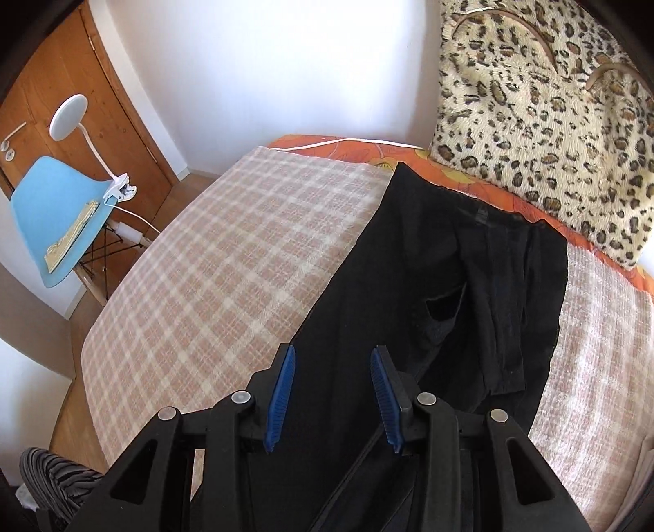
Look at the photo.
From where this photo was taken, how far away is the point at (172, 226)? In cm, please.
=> 39 centimetres
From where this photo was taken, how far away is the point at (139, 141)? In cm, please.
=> 98 centimetres
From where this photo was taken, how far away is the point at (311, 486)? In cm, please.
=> 14 centimetres
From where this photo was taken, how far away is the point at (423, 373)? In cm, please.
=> 17 centimetres
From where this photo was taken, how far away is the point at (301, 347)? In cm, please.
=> 20 centimetres
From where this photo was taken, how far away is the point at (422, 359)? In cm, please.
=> 17 centimetres
